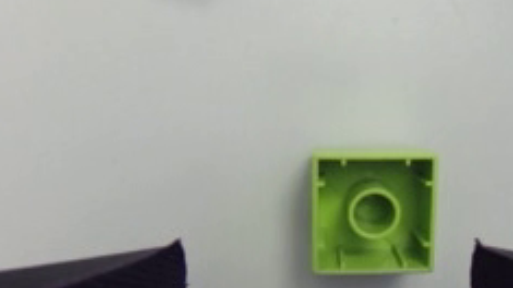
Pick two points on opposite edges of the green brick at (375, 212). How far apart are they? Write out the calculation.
Actual size: about 3.2 cm
Edges: (313, 212), (433, 212)
Apparent size = 433 - 313 = 120 px
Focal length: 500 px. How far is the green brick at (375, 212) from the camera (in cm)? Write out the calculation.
Distance from the camera = focal length * actual size / apparent size = 500 * 3.2 / 120 = 13.3 cm
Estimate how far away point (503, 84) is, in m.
0.143
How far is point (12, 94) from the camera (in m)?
0.143
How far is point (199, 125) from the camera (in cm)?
14.4
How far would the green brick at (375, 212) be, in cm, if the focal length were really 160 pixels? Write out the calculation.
Distance from the camera = focal length * actual size / apparent size = 160 * 3.2 / 120 = 4.3 cm
